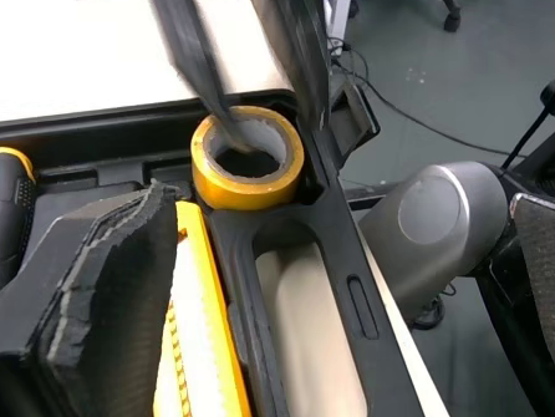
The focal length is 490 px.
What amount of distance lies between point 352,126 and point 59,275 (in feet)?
0.58

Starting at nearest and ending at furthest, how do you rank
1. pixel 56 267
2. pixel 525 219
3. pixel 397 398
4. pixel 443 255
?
pixel 56 267, pixel 525 219, pixel 397 398, pixel 443 255

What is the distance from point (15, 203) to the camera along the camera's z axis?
8.26 inches

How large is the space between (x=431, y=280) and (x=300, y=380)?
0.27m

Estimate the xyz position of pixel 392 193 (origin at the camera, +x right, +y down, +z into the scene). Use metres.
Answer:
(0.109, -0.014, 0.460)

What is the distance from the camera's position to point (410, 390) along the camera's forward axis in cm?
16.4

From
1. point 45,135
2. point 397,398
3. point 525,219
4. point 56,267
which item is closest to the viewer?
point 56,267

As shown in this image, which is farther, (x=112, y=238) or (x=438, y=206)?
(x=438, y=206)

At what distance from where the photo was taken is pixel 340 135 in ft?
0.76

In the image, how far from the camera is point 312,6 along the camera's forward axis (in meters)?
0.17

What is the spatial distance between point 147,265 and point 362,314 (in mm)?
123

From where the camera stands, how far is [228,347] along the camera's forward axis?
17.4 centimetres

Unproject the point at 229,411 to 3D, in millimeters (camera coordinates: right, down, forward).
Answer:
(-16, 66, 157)

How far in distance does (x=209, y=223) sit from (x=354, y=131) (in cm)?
7.6

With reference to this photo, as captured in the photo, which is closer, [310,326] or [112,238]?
[112,238]

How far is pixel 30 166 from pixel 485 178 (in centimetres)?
32.9

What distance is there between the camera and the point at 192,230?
0.21 m

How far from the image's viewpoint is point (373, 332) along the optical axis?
18.0 centimetres

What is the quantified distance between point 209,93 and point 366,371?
11.5cm

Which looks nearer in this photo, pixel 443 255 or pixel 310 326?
pixel 310 326

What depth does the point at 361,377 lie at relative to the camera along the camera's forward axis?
170 mm

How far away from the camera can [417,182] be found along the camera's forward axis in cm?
42.9

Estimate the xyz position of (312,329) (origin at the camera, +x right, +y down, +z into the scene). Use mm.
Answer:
(14, 48, 193)
